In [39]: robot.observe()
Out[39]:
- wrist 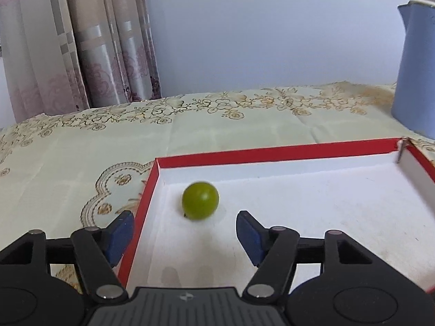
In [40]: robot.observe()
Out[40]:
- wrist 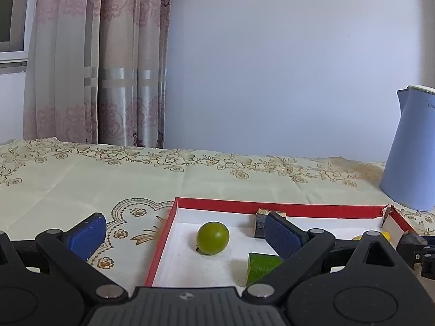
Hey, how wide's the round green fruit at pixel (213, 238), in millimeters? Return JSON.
{"value_mm": 34}
